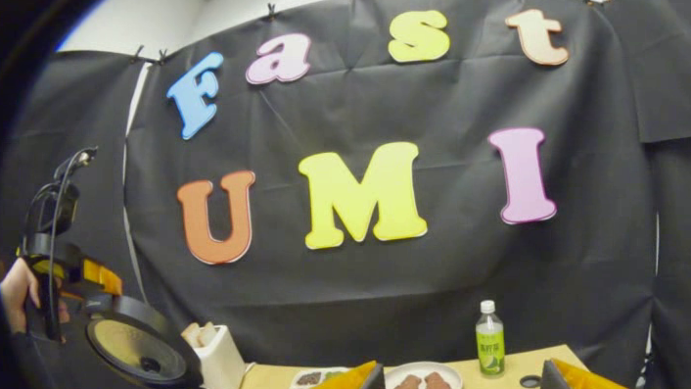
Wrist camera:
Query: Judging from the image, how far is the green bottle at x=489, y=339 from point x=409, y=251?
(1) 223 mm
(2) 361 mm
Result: (2) 361 mm
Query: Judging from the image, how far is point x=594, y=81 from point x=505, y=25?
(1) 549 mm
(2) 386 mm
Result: (2) 386 mm
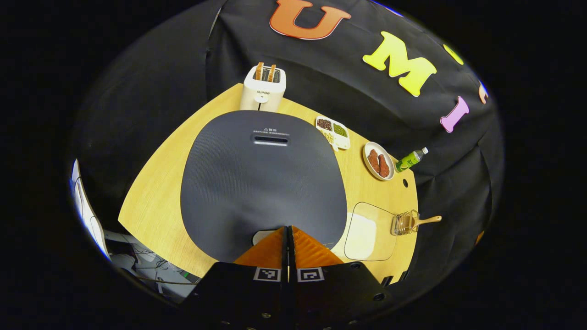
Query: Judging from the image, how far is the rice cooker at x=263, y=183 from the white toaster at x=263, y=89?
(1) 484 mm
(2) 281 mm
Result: (2) 281 mm
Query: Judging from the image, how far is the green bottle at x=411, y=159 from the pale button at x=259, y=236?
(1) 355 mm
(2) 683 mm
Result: (2) 683 mm
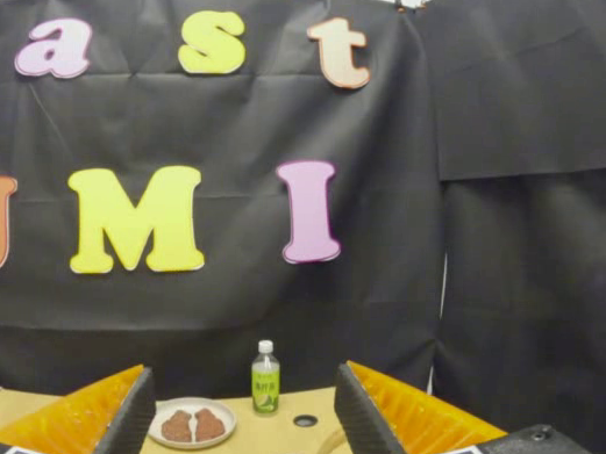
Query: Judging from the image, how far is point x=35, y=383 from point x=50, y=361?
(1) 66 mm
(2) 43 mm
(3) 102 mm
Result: (3) 102 mm
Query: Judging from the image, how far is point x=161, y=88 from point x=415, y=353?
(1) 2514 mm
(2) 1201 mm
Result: (2) 1201 mm
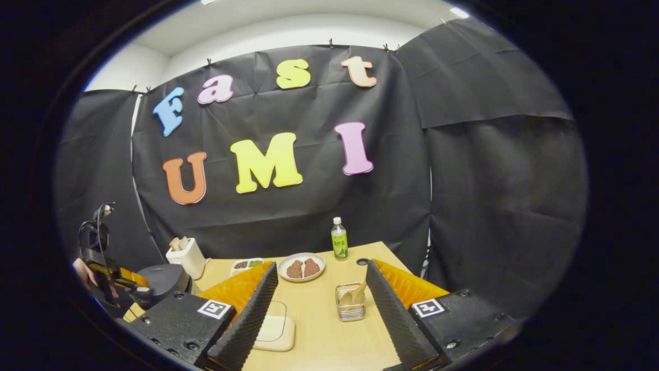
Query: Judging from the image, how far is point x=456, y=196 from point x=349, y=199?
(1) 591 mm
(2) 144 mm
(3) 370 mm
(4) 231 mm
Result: (1) 591 mm
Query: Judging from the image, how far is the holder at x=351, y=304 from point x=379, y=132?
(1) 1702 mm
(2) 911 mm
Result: (2) 911 mm
